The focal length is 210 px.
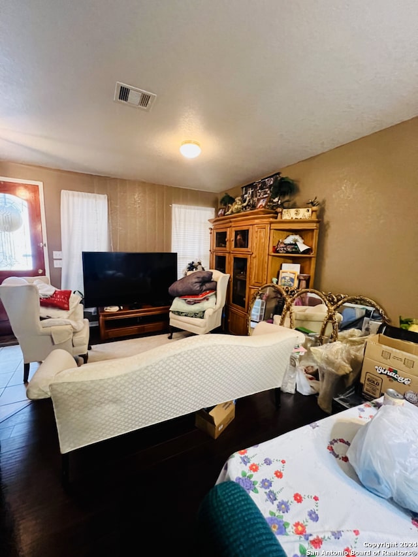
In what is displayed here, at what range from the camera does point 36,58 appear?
1229mm

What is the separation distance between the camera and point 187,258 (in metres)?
4.09

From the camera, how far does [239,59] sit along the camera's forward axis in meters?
1.20

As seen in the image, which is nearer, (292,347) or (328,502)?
(328,502)

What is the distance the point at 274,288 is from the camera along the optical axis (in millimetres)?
2604

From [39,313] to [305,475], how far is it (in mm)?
2439

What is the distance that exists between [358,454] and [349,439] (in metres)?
0.18

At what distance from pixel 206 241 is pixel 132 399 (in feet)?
11.1

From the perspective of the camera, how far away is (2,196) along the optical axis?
9.48 ft

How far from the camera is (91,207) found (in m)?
3.30

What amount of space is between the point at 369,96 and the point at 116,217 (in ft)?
10.8

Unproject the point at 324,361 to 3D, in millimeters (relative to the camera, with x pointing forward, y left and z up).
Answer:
(1744, -941, -677)

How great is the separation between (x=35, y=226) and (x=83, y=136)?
5.61 ft

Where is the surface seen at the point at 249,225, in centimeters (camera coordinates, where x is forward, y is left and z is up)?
(286, -55, 71)

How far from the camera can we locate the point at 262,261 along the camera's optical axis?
108 inches

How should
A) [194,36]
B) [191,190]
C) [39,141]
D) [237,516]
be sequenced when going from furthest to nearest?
1. [191,190]
2. [39,141]
3. [194,36]
4. [237,516]

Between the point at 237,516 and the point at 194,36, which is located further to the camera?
the point at 194,36

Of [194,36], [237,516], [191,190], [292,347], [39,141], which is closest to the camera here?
[237,516]

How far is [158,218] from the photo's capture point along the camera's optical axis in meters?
3.76

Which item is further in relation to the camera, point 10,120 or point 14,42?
point 10,120

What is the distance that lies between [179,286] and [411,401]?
2.62 m

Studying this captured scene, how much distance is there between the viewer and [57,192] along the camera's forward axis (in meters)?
3.13

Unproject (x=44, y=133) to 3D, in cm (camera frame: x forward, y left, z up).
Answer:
(209, 161, 142)
